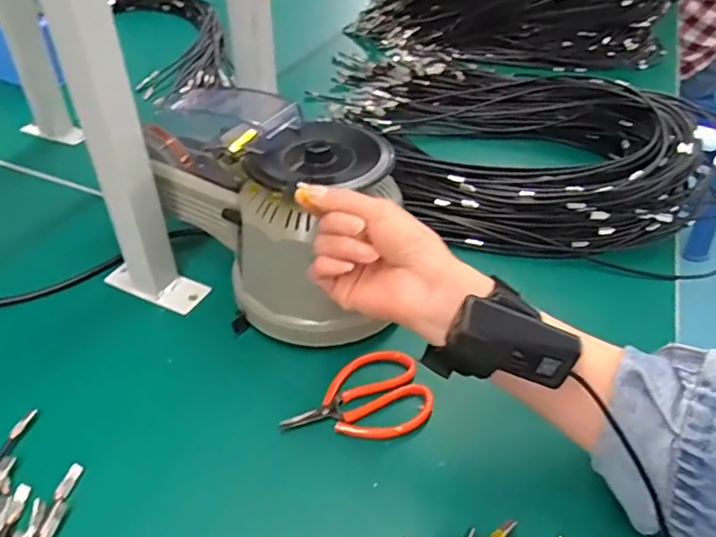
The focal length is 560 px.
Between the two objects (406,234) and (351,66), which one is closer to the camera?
(406,234)

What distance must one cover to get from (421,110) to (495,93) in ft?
0.36

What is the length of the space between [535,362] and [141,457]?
0.28m

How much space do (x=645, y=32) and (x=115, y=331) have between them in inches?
41.83

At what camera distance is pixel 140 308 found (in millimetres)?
512

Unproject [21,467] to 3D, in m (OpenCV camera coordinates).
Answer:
(-0.233, 0.137, 0.391)

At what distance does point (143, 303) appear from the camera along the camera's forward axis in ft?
1.69

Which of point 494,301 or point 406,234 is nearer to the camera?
point 494,301

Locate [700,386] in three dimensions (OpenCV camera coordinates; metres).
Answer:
(0.195, 0.067, 0.316)

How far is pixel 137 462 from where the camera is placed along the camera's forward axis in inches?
15.78

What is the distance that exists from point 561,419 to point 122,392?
0.32 metres

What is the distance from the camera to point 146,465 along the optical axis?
0.40 metres

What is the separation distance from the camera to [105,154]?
1.387 ft

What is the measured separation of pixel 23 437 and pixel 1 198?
1.166 feet

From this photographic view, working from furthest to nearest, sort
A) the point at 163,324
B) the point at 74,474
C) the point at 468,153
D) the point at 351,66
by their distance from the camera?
1. the point at 351,66
2. the point at 468,153
3. the point at 163,324
4. the point at 74,474

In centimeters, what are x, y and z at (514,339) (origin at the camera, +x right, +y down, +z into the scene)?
(8.2, 3.7, 29.3)

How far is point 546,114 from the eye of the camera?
2.501 feet

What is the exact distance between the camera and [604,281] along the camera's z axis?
1.866 feet

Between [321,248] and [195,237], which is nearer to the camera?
[321,248]

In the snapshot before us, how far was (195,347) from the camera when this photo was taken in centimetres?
47.4

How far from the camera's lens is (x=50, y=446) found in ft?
1.32

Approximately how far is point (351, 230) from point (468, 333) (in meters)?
0.11

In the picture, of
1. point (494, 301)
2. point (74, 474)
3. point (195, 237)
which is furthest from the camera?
point (195, 237)
